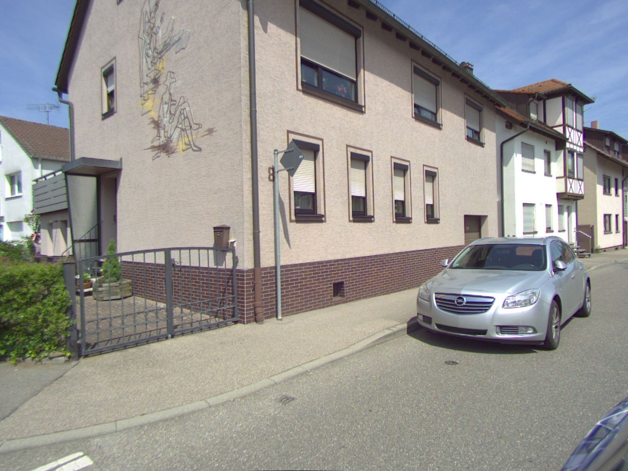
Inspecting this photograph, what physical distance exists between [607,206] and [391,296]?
27.7 metres

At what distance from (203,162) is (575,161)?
23.0m

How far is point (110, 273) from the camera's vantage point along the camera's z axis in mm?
8416

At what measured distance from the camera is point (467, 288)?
5.30m

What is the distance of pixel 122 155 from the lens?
919cm

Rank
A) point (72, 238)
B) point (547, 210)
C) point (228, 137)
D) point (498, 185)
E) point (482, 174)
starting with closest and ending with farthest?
1. point (228, 137)
2. point (72, 238)
3. point (482, 174)
4. point (498, 185)
5. point (547, 210)

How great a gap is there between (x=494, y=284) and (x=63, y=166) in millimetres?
9783

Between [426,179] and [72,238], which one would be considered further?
[426,179]

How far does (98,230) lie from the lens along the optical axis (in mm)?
10138

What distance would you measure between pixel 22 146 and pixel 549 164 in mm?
28412

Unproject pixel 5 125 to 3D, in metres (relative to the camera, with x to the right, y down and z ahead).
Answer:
(-17.59, -6.06, 21.34)

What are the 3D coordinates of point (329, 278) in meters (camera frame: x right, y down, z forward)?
(0.30, 0.83, 7.75)

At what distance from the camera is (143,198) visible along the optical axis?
27.7 ft

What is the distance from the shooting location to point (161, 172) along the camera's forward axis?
7.96 metres

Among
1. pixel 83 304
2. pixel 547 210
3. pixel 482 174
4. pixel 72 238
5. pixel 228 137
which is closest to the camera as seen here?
pixel 228 137

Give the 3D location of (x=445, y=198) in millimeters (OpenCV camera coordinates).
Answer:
(3971, -1087, 12014)

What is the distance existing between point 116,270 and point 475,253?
7.50m

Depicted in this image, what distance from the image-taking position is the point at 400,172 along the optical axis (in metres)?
10.2

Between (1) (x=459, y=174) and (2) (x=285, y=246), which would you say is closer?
(2) (x=285, y=246)

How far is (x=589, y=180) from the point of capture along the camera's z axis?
91.5 ft

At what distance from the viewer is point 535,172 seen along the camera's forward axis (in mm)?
19818

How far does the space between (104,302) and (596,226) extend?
101ft

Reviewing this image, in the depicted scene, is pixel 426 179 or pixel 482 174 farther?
pixel 482 174
